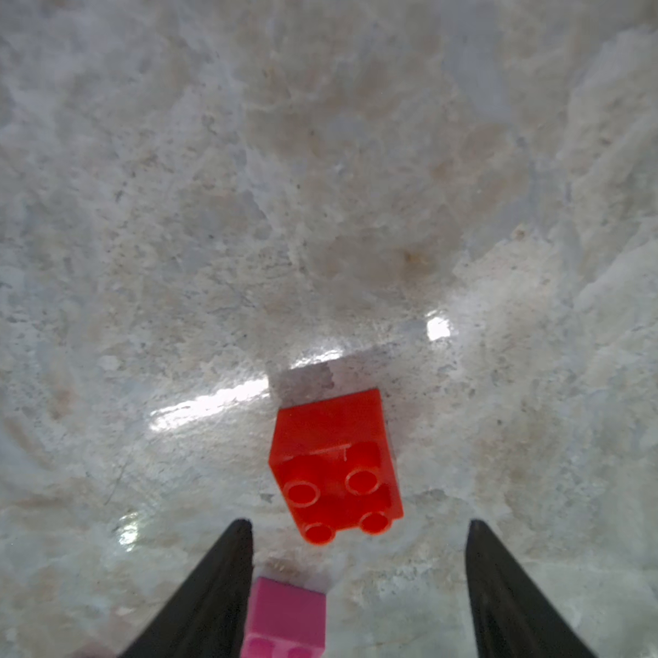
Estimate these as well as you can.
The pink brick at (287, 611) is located 8.4 centimetres from the end effector's fingertips.
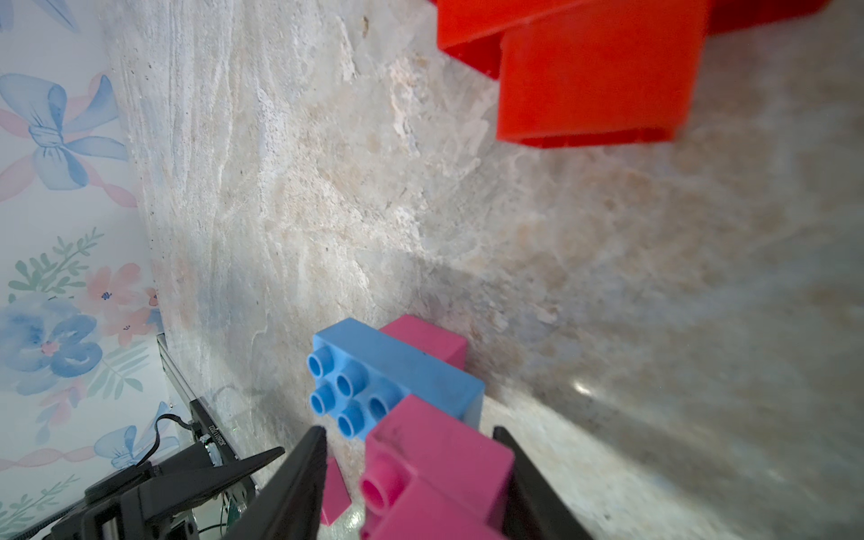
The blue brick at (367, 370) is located 2.6 centimetres from the end effector's fingertips.
